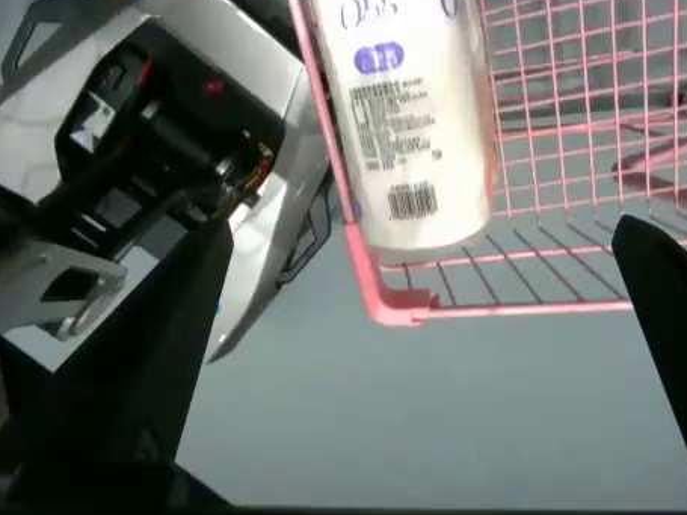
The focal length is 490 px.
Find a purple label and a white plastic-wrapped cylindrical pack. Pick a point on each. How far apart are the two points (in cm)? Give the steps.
Purple label: pixel (378, 59), depth ≈ 22.8 cm
White plastic-wrapped cylindrical pack: pixel (402, 38), depth ≈ 22.4 cm
Offset in the image plane ≈ 1.4 cm
Depth offset = 22.8 - 22.4 = 0.4 cm
Total distance = sqrt(offset in the image plane^2 + depth offset^2) = sqrt(1.4^2 + 0.4^2) = 1.5 cm
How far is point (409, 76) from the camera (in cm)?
23.0
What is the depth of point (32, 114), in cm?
73.7
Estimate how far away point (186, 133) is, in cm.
80.0
